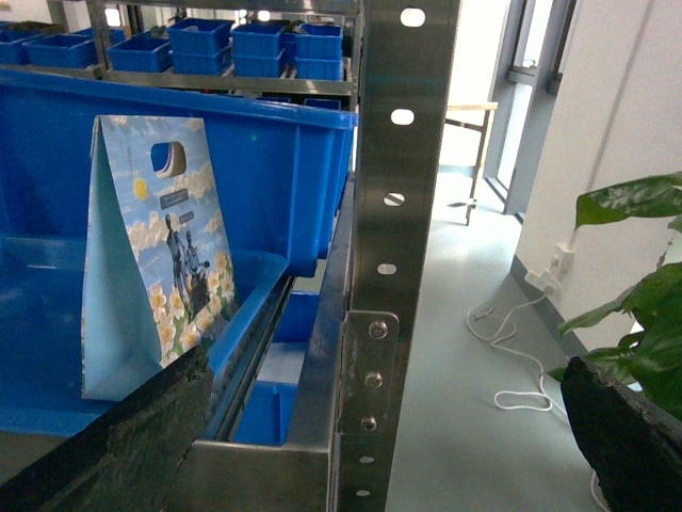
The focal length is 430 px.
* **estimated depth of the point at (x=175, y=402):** 8.0 cm
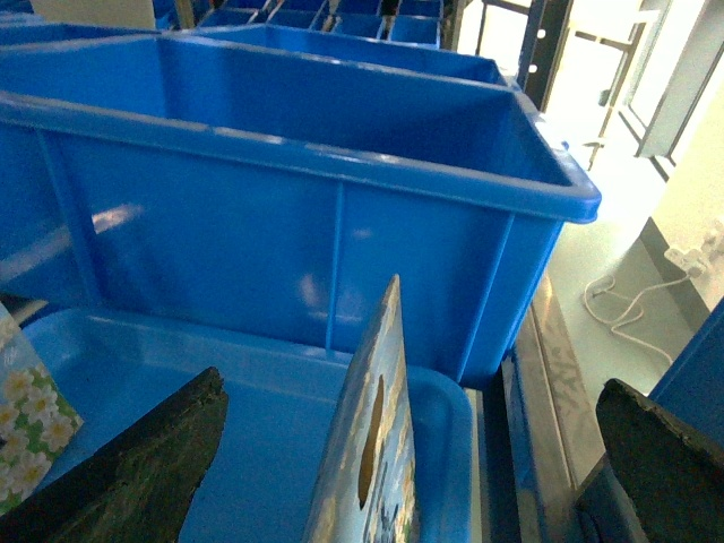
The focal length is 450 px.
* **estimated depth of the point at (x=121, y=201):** 28.5 cm
